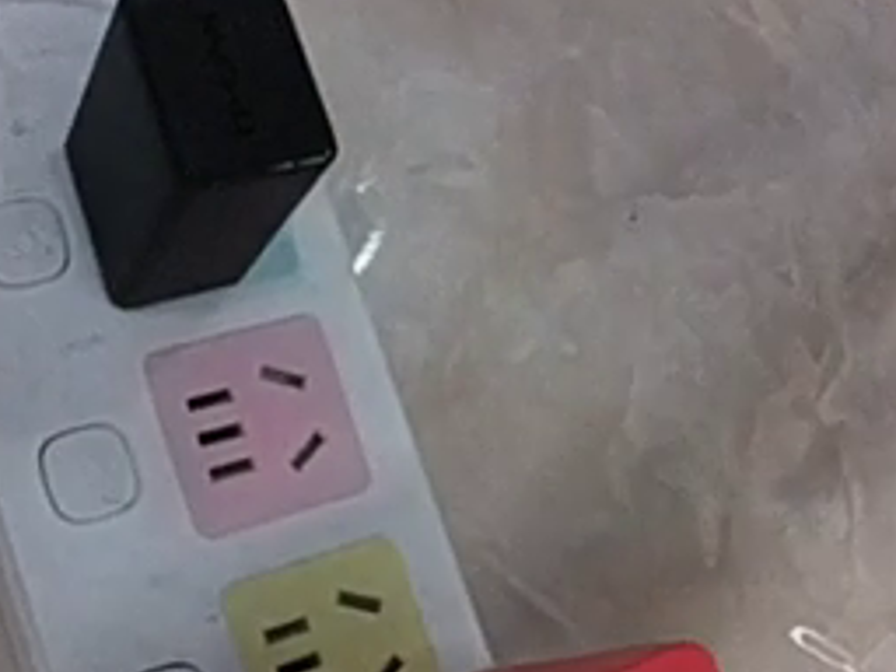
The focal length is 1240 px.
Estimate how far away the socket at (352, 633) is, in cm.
21.8
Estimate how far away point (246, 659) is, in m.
0.201
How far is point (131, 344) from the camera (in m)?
0.204
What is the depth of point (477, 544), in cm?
25.9
